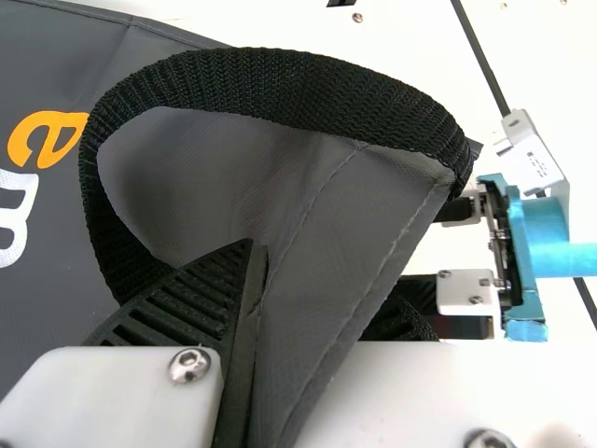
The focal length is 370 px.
<question>Relative to pixel [38, 141], how far back does pixel [399, 19] sit? Round it.</question>
<answer>7 inches behind.</answer>
<question>How distant is pixel [584, 110] from pixel [399, 19]? Round it.</question>
<answer>Approximately 12 inches.</answer>
<question>Please compare pixel [17, 148] and pixel [584, 110] and say which is nearer to the camera.</question>
<answer>Pixel [17, 148] is in front.</answer>
